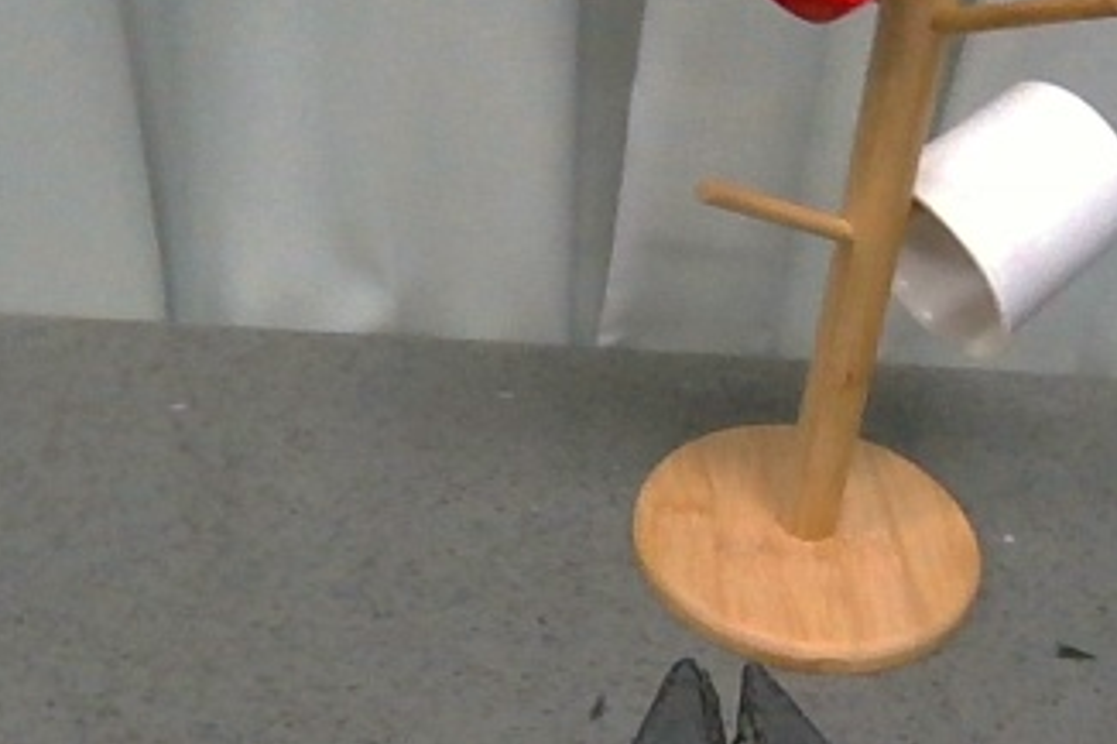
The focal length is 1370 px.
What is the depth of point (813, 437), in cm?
48.4
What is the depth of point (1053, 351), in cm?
64.1
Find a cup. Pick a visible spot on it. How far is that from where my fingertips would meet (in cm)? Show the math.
Where the fingertips would meet: at (714, 718), depth ≈ 10.2 cm
Cup: at (1029, 190), depth ≈ 43.1 cm
Ahead = object depth - fingertip depth = 43.1 - 10.2 = 32.9 cm
Right of the fingertips ≈ 13.3 cm
Down from the fingertips ≈ -10.6 cm
Distance = √(ahead² + right² + down²) = √(32.9² + 13.3² + (-10.6)²) = 37.0 cm
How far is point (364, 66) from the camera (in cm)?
55.6
